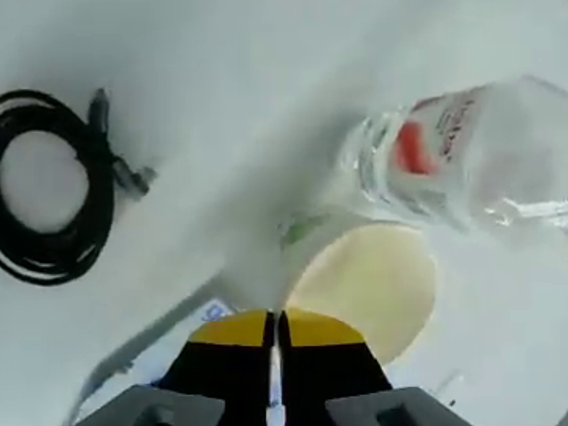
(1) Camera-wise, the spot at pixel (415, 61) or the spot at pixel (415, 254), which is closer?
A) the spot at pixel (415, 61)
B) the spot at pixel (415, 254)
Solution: B
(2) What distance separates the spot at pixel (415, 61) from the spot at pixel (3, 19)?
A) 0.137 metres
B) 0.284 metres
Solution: B
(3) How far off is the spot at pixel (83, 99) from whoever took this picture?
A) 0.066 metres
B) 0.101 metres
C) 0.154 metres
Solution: C
